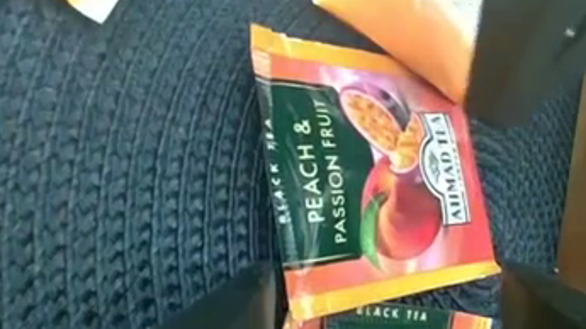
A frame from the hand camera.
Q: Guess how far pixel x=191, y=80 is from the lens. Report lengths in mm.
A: approx. 119 millimetres
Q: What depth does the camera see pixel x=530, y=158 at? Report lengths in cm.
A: approx. 19.0 centimetres
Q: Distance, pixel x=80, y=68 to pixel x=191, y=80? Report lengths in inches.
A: approx. 0.9 inches
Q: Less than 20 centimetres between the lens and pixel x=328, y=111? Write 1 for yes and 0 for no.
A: 1
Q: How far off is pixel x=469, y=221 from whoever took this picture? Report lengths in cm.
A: approx. 15.1 centimetres
